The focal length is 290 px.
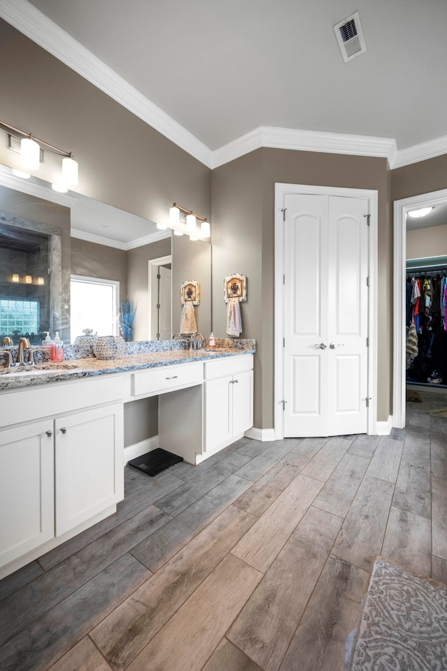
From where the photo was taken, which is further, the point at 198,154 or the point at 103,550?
the point at 198,154

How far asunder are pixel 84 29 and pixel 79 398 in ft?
7.66

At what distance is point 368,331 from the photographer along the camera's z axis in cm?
296

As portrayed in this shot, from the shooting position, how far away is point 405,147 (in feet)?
10.0

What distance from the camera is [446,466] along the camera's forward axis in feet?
7.73

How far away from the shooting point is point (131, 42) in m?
1.96

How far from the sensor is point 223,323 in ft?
10.1

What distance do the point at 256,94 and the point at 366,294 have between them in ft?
6.68

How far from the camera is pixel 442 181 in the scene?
2941 millimetres

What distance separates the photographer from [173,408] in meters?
2.53

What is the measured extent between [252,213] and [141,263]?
122 centimetres

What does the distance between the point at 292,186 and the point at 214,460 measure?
8.65 feet

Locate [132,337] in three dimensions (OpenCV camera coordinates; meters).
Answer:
(-0.76, 0.01, 2.42)

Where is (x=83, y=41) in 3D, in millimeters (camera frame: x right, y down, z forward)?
(-943, -1979, 1962)

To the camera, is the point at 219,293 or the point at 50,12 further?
the point at 219,293

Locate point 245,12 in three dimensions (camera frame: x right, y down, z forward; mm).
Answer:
(134, -1962, 1769)

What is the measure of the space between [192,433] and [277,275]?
1.65 m

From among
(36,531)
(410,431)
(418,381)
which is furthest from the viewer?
(418,381)

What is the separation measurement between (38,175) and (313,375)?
2695 mm

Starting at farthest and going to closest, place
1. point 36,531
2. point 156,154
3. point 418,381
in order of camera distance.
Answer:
1. point 418,381
2. point 156,154
3. point 36,531

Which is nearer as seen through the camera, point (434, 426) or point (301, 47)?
point (301, 47)

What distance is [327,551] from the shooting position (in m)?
1.47

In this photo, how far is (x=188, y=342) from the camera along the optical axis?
2.94 metres
